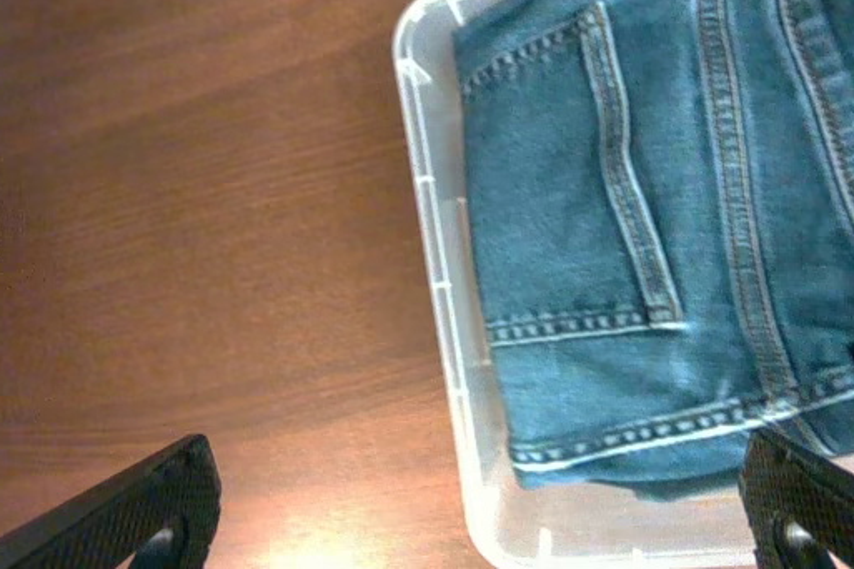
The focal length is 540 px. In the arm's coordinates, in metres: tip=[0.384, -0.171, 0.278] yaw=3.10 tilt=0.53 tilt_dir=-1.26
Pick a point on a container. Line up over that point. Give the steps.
Container: at (566, 526)
Going straight down, the gripper lands at: (548, 356)
Gap right in the image: about 0.008 m
Gap up in the image: about -0.087 m
Image right, in the arm's axes = (cos(yaw), sin(yaw)) = (cos(3.10), sin(3.10)) = (-0.999, 0.042)
Image up, in the arm's axes = (-sin(yaw), cos(yaw)) = (-0.042, -0.999)
Move = gap right * image right + gap up * image up = 0.008 * (-0.999, 0.042) + (-0.087) * (-0.042, -0.999) = (-0.004, 0.087) m
Goal = tip + move = (0.384, -0.171) + (-0.004, 0.087) = (0.380, -0.084) m
Distance to move = sqrt((-0.004)^2 + 0.087^2) = 0.087 m
Lined up to begin with (within 0.02 m)? 0.087 >= 0.02, so no
